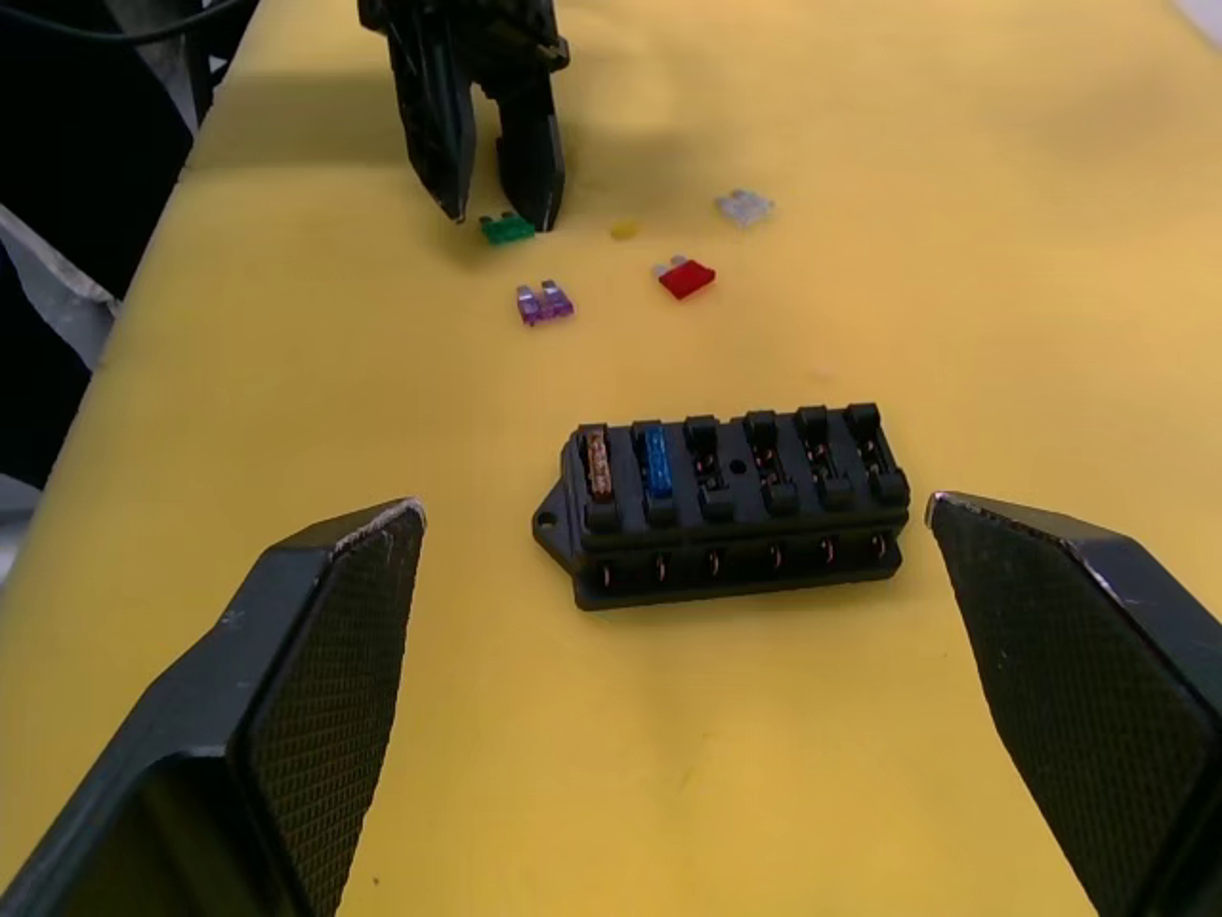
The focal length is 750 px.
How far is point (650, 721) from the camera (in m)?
0.198
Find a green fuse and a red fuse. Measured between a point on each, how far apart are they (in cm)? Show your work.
Green fuse: pixel (503, 230), depth ≈ 30.2 cm
Red fuse: pixel (684, 276), depth ≈ 29.7 cm
Offset across the image ≈ 7.5 cm
Depth offset = 30.2 - 29.7 = 0.5 cm
Total distance = √(offset across the image² + depth offset²) = √(7.5² + 0.5²) = 7.5 cm
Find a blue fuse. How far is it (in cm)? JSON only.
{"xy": [655, 444], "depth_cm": 21.4}
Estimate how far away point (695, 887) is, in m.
0.174
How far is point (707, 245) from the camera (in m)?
0.310
